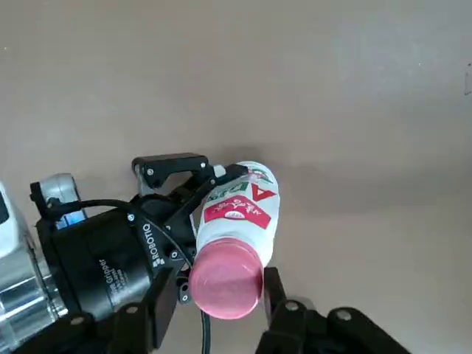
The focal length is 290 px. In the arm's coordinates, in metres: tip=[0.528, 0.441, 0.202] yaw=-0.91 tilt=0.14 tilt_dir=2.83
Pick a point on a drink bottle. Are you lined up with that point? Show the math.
Drink bottle: pixel (240, 209)
Going straight down, the gripper lands at: (221, 278)
Gap right in the picture ≈ 0.006 m
Gap up in the picture ≈ 0.026 m
Picture right, in the arm's axes = (cos(yaw), sin(yaw)) = (cos(-0.91), sin(-0.91)) = (0.614, -0.790)
Picture up, in the arm's axes = (-sin(yaw), cos(yaw)) = (0.790, 0.614)
Move = gap right × picture right + gap up × picture up = 0.006 × (0.614, -0.790) + 0.026 × (0.790, 0.614) = (0.024, 0.011) m
Target = tip + move = (0.528, 0.441) + (0.024, 0.011) = (0.552, 0.452) m
Distance to move = √(0.024² + 0.011²) = 0.026 m
Lined up (within 0.02 m)? 0.026 ≥ 0.02, so no
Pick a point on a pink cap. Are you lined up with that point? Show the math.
Pink cap: pixel (227, 279)
Going straight down, the gripper lands at: (221, 278)
Gap right in the picture ≈ 0.004 m
Gap up in the picture ≈ 0.004 m
Picture right, in the arm's axes = (cos(yaw), sin(yaw)) = (cos(-0.91), sin(-0.91)) = (0.614, -0.790)
Picture up, in the arm's axes = (-sin(yaw), cos(yaw)) = (0.790, 0.614)
Move = gap right × picture right + gap up × picture up = 0.004 × (0.614, -0.790) + 0.004 × (0.790, 0.614) = (0.006, -0.001) m
Target = tip + move = (0.528, 0.441) + (0.006, -0.001) = (0.534, 0.440) m
Distance to move = √(0.006² + (-0.001)²) = 0.006 m
Lined up (within 0.02 m)? 0.006 < 0.02, so yes
